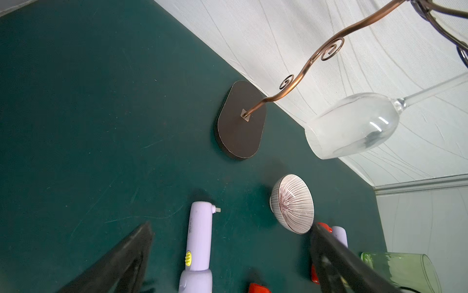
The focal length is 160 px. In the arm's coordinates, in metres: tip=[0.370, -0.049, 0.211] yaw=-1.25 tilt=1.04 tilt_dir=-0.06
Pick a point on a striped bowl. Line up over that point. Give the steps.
Striped bowl: at (292, 203)
Going straight down, the gripper lands at: (160, 231)
Offset right in the picture ≈ 0.286 m
Offset up in the picture ≈ 0.055 m
Picture right, in the arm's axes = (cos(yaw), sin(yaw)) = (cos(-1.25), sin(-1.25)) = (0.315, -0.949)
Picture up, in the arm's axes = (-sin(yaw), cos(yaw)) = (0.949, 0.315)
Move = offset right × picture right + offset up × picture up = 0.286 × (0.315, -0.949) + 0.055 × (0.949, 0.315) = (0.142, -0.254) m
Target = tip + move = (0.370, -0.049) + (0.142, -0.254) = (0.512, -0.303) m
Length of the move = √(0.142² + (-0.254)²) = 0.291 m
Lined up to begin with (within 0.02 m)? 0.291 ≥ 0.02, so no
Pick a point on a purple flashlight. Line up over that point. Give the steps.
Purple flashlight: at (199, 243)
Going straight down, the gripper lands at: (160, 231)
Offset right in the picture ≈ 0.051 m
Offset up in the picture ≈ -0.014 m
Picture right, in the arm's axes = (cos(yaw), sin(yaw)) = (cos(-1.25), sin(-1.25)) = (0.315, -0.949)
Picture up, in the arm's axes = (-sin(yaw), cos(yaw)) = (0.949, 0.315)
Move = offset right × picture right + offset up × picture up = 0.051 × (0.315, -0.949) + (-0.014) × (0.949, 0.315) = (0.003, -0.053) m
Target = tip + move = (0.370, -0.049) + (0.003, -0.053) = (0.373, -0.102) m
Length of the move = √(0.003² + (-0.053)²) = 0.053 m
Lined up to begin with (within 0.02 m)? 0.053 ≥ 0.02, so no
